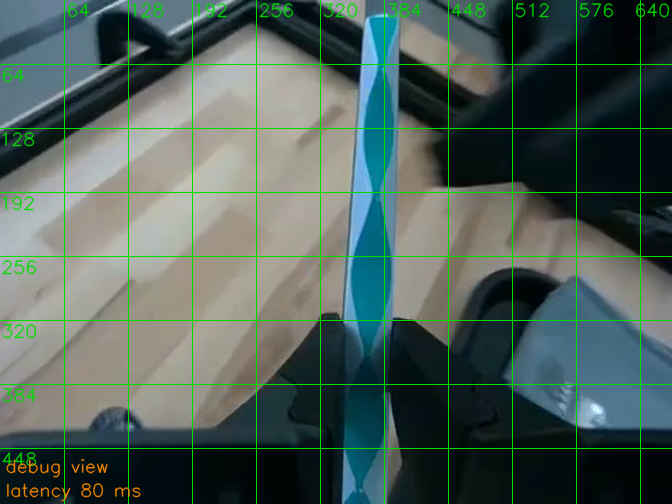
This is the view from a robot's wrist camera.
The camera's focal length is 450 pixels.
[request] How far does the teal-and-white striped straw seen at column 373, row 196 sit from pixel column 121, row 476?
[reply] 70 millimeters
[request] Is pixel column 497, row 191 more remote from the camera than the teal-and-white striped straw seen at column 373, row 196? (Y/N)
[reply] Y
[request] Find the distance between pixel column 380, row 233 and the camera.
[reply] 94 millimeters
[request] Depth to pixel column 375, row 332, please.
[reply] 95 millimeters
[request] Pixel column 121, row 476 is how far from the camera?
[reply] 35 millimeters
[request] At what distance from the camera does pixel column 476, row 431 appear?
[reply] 58 millimeters
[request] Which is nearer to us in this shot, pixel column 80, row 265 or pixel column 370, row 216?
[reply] pixel column 370, row 216
